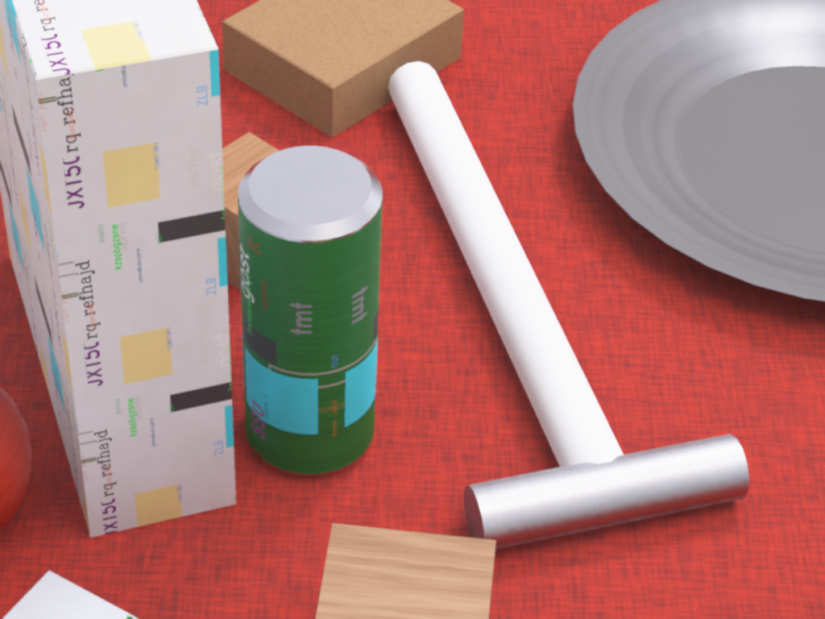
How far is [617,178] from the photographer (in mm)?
903

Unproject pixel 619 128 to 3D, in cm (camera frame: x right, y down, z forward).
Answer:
(9.9, -8.7, 93.7)

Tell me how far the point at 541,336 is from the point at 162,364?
0.590 ft

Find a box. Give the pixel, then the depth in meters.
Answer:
(122,246), 0.665 meters

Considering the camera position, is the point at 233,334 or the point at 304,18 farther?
the point at 304,18

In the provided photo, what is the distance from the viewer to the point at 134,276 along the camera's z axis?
67.6 cm

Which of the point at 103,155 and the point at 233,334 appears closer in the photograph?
the point at 103,155

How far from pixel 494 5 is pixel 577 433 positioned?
33.3 centimetres

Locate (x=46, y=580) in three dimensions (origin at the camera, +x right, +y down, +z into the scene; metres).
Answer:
(-0.134, 0.099, 0.711)

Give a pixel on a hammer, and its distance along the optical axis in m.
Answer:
[547, 367], 0.804 m

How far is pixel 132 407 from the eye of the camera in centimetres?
71.9

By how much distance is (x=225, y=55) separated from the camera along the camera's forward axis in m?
0.975

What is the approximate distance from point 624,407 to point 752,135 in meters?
0.199

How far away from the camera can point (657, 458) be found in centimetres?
76.6

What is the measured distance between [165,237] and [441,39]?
34.0cm

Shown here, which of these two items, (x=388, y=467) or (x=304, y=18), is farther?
(x=304, y=18)

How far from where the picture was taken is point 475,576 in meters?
0.679

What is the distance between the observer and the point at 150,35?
62.6 centimetres

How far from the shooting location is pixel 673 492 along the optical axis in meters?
0.763
